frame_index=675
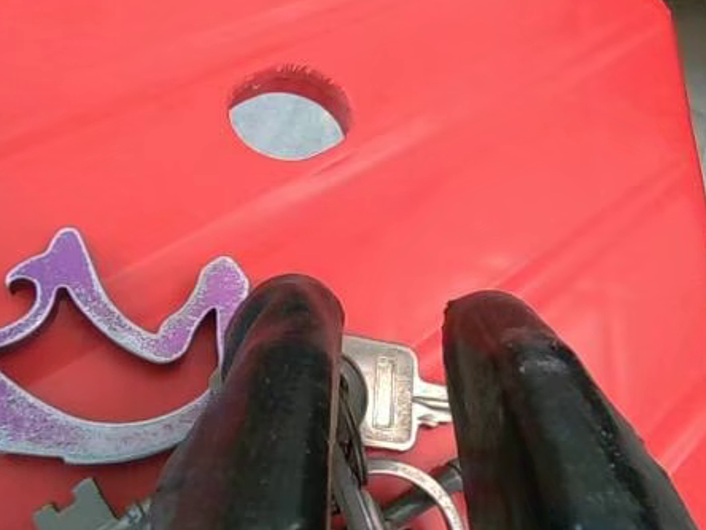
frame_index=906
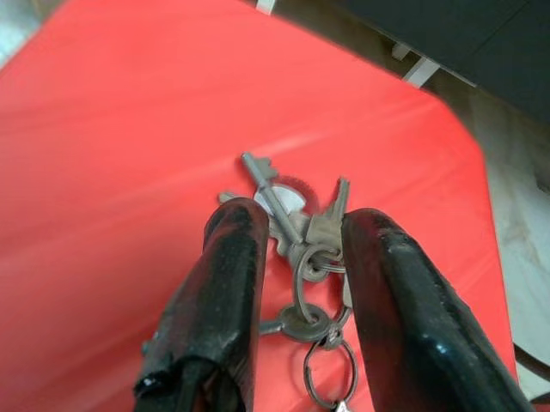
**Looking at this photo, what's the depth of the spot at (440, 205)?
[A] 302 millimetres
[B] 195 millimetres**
B

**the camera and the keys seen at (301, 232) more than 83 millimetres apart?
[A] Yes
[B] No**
A

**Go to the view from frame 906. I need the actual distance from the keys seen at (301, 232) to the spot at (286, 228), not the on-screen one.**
8 millimetres

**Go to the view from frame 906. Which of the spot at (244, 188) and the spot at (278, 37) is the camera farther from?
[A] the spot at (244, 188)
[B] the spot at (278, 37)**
B

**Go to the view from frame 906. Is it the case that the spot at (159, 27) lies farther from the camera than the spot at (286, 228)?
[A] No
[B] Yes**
B

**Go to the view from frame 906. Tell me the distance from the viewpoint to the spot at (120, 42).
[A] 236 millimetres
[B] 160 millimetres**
B

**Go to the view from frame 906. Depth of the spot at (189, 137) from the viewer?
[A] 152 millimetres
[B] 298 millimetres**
A

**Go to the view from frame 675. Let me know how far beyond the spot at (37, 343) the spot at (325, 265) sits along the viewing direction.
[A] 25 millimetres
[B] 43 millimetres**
A

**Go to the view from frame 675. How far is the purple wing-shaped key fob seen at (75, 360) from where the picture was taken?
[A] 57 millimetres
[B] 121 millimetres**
B

